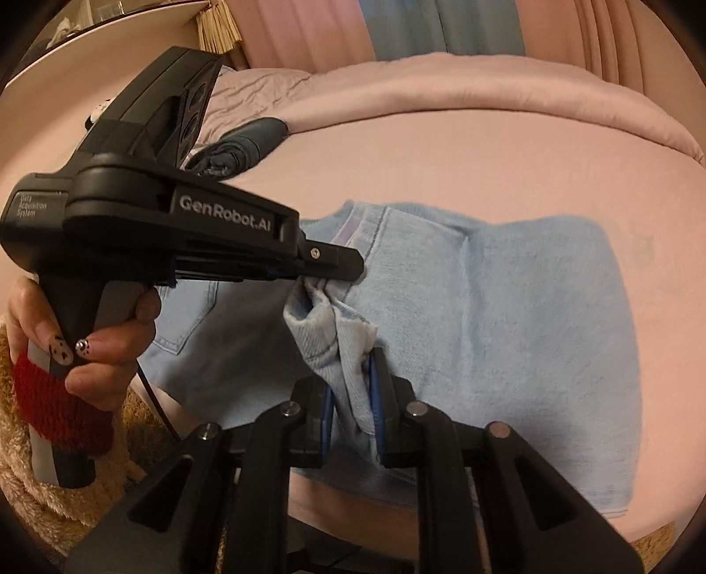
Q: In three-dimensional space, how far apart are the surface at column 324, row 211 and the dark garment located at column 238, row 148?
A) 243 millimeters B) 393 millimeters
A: B
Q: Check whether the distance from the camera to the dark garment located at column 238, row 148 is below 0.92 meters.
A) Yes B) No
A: A
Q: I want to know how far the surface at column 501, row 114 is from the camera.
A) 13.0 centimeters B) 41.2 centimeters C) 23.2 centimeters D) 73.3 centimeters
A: B
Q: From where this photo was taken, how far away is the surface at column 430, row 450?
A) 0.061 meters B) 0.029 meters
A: A
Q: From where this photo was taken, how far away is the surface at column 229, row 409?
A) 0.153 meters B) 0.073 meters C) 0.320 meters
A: A
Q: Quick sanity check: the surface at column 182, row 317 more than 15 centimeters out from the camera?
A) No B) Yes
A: B
